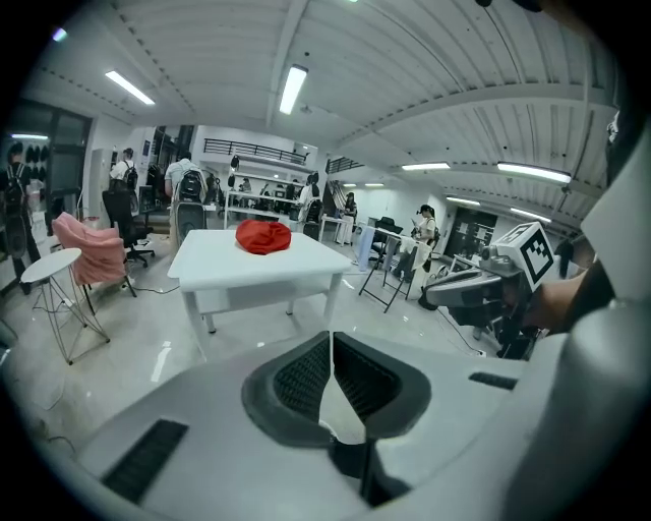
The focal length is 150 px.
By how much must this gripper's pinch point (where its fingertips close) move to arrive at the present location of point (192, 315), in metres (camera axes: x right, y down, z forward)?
(-0.505, 0.162, 0.324)

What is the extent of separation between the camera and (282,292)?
0.76 m

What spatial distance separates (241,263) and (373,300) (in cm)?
183.2

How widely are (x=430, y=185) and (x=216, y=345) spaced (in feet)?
20.82

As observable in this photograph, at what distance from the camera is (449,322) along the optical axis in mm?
1736

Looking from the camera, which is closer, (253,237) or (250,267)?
(250,267)

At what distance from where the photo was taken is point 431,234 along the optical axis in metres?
2.36

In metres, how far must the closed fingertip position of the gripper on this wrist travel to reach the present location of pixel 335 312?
1.60

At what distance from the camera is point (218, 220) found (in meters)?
4.01

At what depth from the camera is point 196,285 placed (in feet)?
1.23

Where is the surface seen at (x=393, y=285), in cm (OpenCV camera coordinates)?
(114.9, 50.1, 259.1)

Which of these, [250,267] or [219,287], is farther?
[250,267]

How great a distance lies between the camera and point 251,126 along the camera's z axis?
2980 millimetres

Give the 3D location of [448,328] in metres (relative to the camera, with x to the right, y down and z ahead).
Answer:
(1.567, 0.932, 1.610)

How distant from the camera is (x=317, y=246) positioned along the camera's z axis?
3.111ft

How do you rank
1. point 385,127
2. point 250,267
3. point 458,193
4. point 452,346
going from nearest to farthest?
point 250,267
point 452,346
point 385,127
point 458,193

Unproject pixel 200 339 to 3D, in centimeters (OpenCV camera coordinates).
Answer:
(-51.2, 33.0, 46.8)

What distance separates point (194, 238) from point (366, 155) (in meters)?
4.86

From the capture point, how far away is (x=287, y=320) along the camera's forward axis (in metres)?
1.33

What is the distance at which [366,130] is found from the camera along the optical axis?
8.581 feet

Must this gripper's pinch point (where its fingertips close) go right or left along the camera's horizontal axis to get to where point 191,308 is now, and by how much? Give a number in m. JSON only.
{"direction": "left", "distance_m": 0.498}

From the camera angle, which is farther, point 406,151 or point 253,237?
point 406,151

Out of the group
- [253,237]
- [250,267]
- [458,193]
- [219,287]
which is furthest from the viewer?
[458,193]

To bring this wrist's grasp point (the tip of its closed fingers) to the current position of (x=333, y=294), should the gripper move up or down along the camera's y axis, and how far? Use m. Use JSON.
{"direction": "down", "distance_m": 0.167}

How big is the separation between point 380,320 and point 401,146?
12.002 ft

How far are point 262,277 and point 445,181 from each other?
19.206 ft

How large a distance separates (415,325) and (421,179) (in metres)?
5.05
